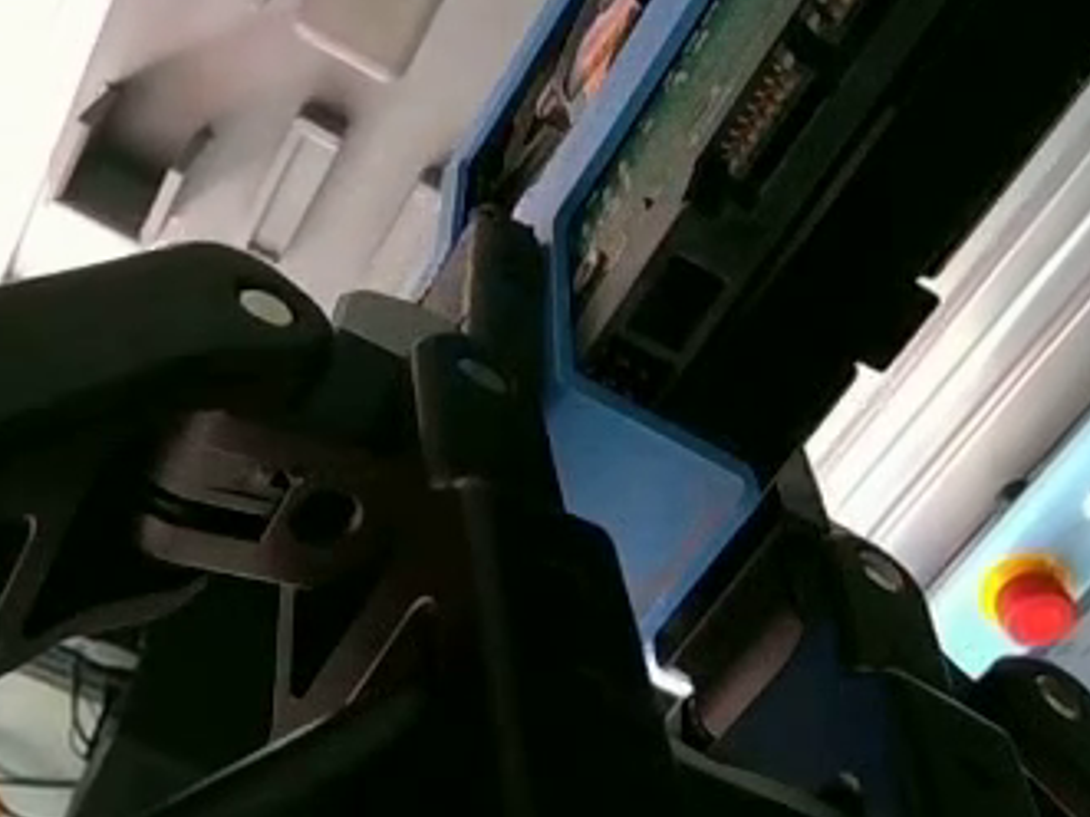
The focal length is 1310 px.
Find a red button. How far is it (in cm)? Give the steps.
Pixel: (1032, 607)
Endpoints: (996, 609), (1078, 609)
Span in the image = 1078 - 996 = 82 px
Actual span ≈ 3.0 cm
Distance = focal length · actual span / span in the image = 1310 · 3.0 / 82 = 47.9 cm
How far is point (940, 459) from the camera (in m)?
0.532
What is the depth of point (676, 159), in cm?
13.6
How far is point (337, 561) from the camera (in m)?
0.113
